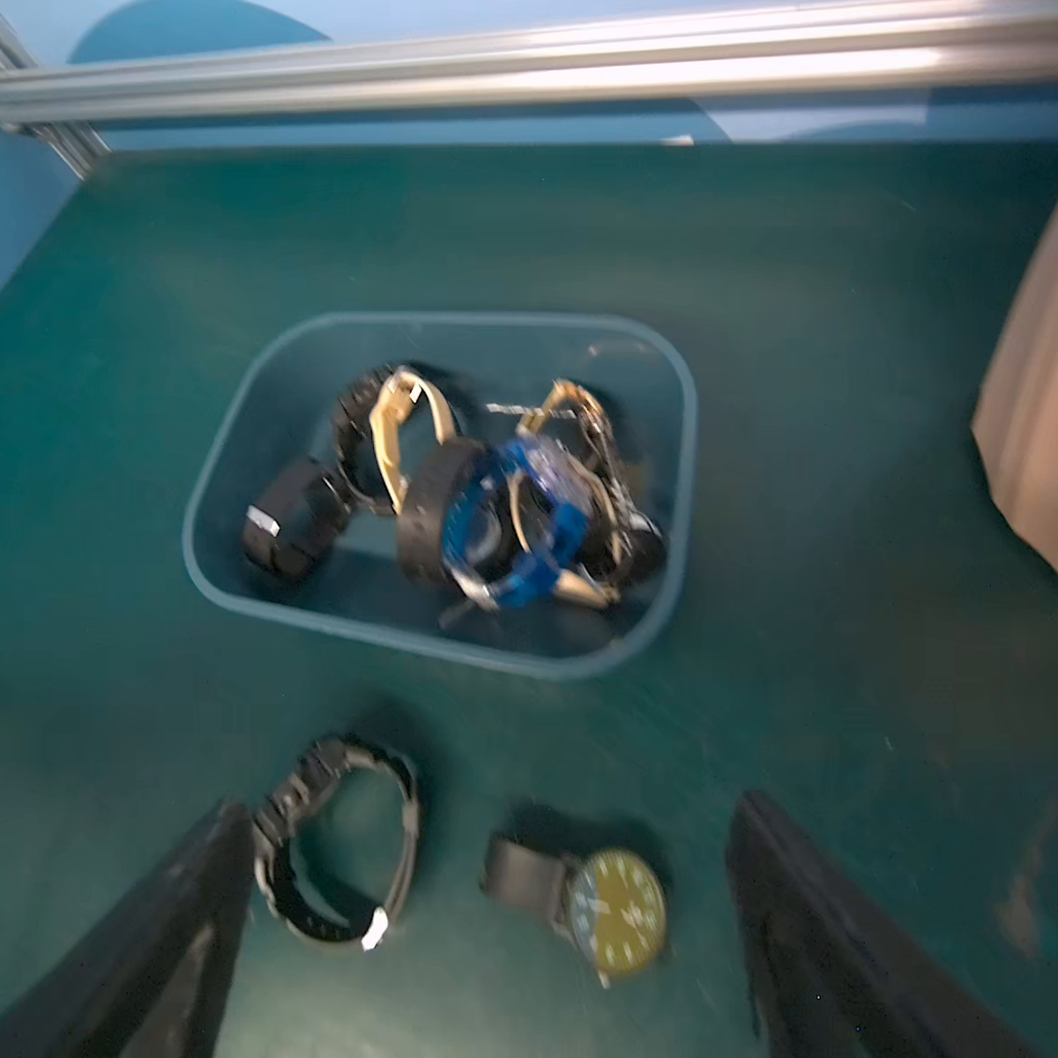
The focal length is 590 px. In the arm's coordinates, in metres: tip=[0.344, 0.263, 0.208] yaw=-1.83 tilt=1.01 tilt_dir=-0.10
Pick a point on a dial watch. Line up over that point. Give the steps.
Dial watch: at (619, 906)
Going straight down, the gripper lands at: (579, 863)
Gap right in the picture ≈ 0.015 m
Gap up in the picture ≈ -0.014 m
Picture right, in the arm's axes = (cos(yaw), sin(yaw)) = (cos(-1.83), sin(-1.83)) = (-0.256, -0.967)
Picture up, in the arm's axes = (-sin(yaw), cos(yaw)) = (0.967, -0.256)
Move = gap right * picture right + gap up * picture up = 0.015 * (-0.256, -0.967) + (-0.014) * (0.967, -0.256) = (-0.017, -0.011) m
New position = tip + move = (0.344, 0.263) + (-0.017, -0.011) = (0.327, 0.252) m
Length of the move = sqrt((-0.017)^2 + (-0.011)^2) = 0.02025 m
Lined up before moving (within 0.02 m)? 0.02025 >= 0.02, so no
